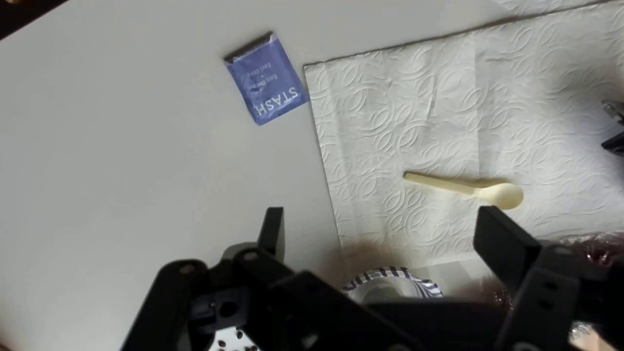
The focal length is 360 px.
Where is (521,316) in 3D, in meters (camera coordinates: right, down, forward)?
(0.046, 0.031, 0.079)

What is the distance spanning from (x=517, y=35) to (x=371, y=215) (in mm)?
246

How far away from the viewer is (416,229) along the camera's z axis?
442 millimetres

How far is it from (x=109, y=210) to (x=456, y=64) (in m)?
0.43

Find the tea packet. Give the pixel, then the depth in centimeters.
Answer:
(267, 81), 37.2 centimeters

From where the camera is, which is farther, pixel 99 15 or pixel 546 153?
pixel 546 153

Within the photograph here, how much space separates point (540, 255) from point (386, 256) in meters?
0.35

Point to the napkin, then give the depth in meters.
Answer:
[414, 111], 0.391 meters

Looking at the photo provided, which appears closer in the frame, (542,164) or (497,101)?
(497,101)

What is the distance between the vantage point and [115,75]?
37.3 centimetres

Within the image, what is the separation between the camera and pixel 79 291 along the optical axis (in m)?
0.47

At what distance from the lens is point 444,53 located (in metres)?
0.37

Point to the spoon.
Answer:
(468, 189)

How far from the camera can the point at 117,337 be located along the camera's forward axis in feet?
1.64

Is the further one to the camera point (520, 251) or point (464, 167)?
point (464, 167)

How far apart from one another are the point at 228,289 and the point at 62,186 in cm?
40.4

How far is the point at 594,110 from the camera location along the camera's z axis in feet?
1.30

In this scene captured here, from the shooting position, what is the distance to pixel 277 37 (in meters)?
0.36

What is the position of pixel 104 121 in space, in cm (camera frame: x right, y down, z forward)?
(-22.8, -6.1, 38.9)

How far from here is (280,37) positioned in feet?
1.19
